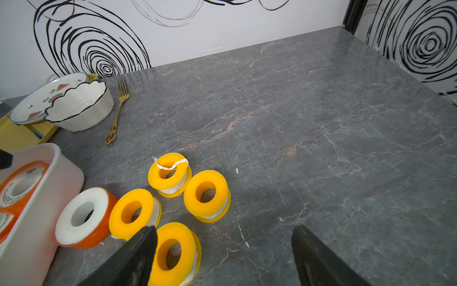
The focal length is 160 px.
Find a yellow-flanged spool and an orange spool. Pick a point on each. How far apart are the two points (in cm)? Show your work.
Yellow-flanged spool: pixel (208, 211), depth ≈ 18.7 cm
Orange spool: pixel (81, 225), depth ≈ 20.4 cm
Offset across the image ≈ 16.6 cm
Depth offset = 20.4 − 18.7 = 1.7 cm
Total distance = √(offset across the image² + depth offset²) = √(16.6² + 1.7²) = 16.7 cm
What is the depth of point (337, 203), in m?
0.192
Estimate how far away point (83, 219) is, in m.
0.230
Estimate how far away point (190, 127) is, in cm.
31.5
